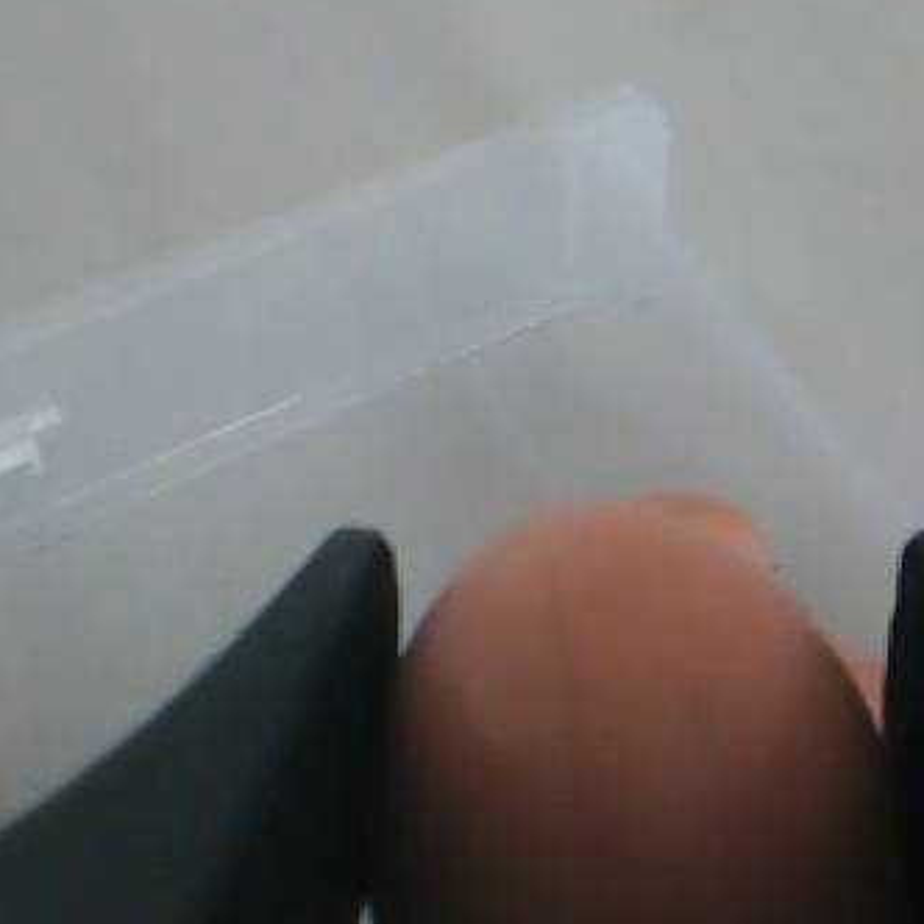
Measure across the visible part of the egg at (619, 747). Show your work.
True size ≈ 3.7 cm
Opposite edges: (388, 747), (880, 747)
Size in the image = 880 - 388 = 492 px
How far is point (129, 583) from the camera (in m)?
0.335
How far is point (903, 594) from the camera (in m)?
0.115
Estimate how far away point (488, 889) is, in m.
0.093
